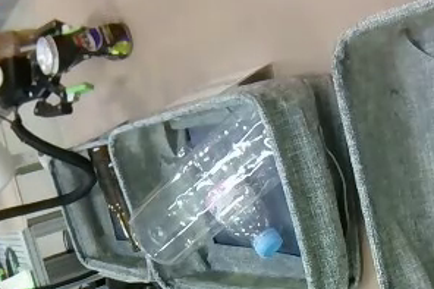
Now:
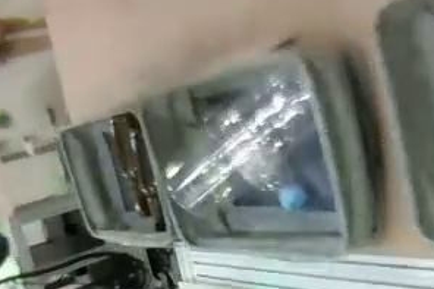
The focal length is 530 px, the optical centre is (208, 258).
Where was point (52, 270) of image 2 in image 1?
[67, 283]
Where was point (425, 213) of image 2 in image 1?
[396, 278]
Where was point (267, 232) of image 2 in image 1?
[246, 275]
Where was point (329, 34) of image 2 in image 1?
[301, 65]
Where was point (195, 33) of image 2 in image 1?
[172, 60]
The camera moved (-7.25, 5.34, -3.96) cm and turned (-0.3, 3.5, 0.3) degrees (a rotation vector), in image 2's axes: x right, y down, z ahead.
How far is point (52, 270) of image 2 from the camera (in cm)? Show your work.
Match in image 1: (67, 283)
Lens distortion: too large to triangulate
Depth by eye ≈ 233.2 cm
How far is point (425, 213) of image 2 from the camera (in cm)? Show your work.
Match in image 1: (396, 278)
Lens distortion: too large to triangulate
Depth by eye ≈ 45.2 cm
